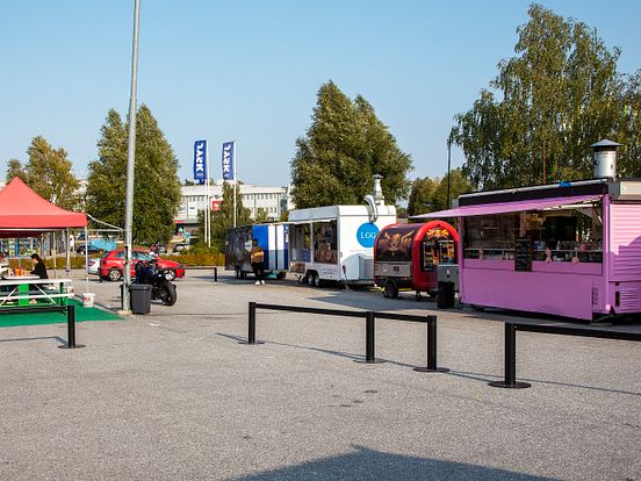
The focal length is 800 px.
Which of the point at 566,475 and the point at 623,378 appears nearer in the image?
the point at 566,475

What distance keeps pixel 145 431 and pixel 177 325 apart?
1014cm

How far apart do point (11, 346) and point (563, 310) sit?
1126cm

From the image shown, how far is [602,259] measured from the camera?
16.3 meters

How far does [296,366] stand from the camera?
11105mm

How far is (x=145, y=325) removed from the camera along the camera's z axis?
57.3ft

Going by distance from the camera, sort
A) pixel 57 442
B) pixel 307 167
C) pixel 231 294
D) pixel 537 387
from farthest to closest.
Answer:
1. pixel 307 167
2. pixel 231 294
3. pixel 537 387
4. pixel 57 442

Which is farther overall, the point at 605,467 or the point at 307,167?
the point at 307,167

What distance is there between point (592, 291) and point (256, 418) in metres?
10.8

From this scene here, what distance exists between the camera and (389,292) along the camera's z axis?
84.5ft

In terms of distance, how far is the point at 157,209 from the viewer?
62936 millimetres

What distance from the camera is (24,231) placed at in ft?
86.8

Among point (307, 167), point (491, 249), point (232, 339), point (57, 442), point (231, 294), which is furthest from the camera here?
point (307, 167)

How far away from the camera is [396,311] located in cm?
2024

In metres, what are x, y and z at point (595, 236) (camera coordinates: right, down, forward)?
(5.73, -0.08, 16.68)

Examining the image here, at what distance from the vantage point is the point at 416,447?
6589 mm

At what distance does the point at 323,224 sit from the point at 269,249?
6313 mm

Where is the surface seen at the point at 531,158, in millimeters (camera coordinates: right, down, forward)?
(9907, -3848, 37575)

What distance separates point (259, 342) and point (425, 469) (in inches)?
317

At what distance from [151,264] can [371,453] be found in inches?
700

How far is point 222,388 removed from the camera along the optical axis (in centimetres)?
946

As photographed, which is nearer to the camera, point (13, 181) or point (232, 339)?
point (232, 339)

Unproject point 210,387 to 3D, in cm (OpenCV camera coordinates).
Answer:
(-132, 176, 955)
